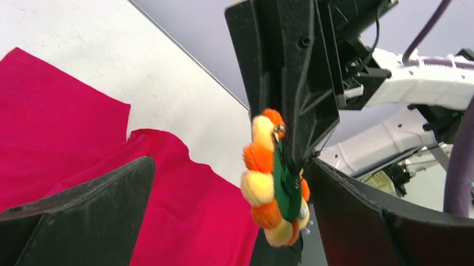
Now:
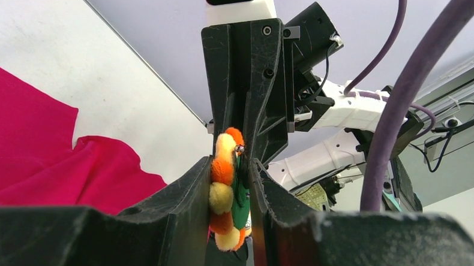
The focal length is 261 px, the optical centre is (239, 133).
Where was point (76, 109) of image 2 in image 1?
[128, 105]
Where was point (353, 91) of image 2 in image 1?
[414, 59]
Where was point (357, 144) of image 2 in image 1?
[425, 122]
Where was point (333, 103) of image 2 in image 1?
[389, 75]
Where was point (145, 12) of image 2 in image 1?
[188, 8]
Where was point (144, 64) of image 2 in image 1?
[191, 59]
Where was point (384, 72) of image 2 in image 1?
[461, 37]
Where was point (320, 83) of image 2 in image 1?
[370, 51]
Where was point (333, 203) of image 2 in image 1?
[403, 194]
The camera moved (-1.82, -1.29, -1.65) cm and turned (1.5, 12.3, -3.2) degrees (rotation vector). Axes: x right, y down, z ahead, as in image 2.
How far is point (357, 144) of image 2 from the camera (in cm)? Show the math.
Same point in image 1: (425, 122)
Lens distortion: small
Without the rotation = (425, 122) rotated by (-1.5, -12.3, 3.2) degrees = (351, 137)
Shift in y = 137 − 144 = -7 px, too small to triangulate
Depth ≈ 49.2 cm
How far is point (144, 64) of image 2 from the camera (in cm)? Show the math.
Same point in image 1: (191, 59)
Lens distortion: small
Without the rotation = (191, 59) rotated by (-1.5, -12.3, 3.2) degrees = (135, 58)
Shift in x = 135 − 144 = -9 px, too small to triangulate
Depth ≈ 68.6 cm
